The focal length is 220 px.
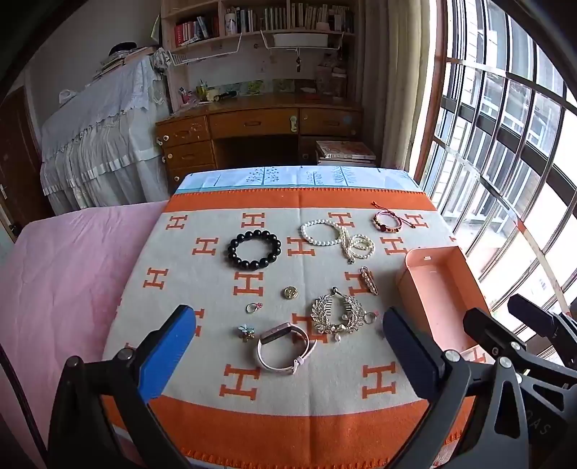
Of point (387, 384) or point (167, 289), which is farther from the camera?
point (167, 289)

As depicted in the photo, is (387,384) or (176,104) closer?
(387,384)

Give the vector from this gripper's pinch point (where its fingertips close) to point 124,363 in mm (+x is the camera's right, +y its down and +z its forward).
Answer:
(-58, 8, -76)

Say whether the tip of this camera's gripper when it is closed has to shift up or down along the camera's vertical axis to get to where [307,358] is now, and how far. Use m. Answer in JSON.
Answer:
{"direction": "down", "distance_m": 0.106}

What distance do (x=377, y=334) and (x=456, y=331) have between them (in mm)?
138

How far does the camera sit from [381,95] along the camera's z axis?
77.9cm

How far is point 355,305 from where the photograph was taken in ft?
0.97

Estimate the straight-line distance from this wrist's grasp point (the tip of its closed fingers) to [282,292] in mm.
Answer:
192

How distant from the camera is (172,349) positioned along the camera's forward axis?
77 mm

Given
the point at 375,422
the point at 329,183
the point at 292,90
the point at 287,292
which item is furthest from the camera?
the point at 292,90

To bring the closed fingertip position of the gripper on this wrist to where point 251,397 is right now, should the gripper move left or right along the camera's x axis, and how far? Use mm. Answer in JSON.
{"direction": "left", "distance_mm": 41}

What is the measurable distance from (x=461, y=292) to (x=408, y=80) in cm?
67.8

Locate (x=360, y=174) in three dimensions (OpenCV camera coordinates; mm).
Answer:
(202, -193, 569)

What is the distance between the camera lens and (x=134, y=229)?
63.0cm

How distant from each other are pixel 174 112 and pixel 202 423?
1.66 meters

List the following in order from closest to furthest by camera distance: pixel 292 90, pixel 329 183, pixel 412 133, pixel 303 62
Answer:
pixel 329 183 → pixel 412 133 → pixel 303 62 → pixel 292 90

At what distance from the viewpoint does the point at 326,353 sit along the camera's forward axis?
0.826ft

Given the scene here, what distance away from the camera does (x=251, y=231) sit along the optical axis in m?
0.40

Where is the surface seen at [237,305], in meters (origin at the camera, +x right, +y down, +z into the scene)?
(-0.072, 0.087, 0.306)

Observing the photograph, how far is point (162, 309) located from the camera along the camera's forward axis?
0.972 feet

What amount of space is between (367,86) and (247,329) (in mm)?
1235

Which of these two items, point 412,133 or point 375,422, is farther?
point 412,133

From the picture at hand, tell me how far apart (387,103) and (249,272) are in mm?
829

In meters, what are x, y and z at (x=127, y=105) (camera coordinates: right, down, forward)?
(-0.989, -0.865, 0.901)

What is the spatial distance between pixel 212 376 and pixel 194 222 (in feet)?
1.03

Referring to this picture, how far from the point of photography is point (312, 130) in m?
1.07

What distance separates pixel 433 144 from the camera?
75.4 cm
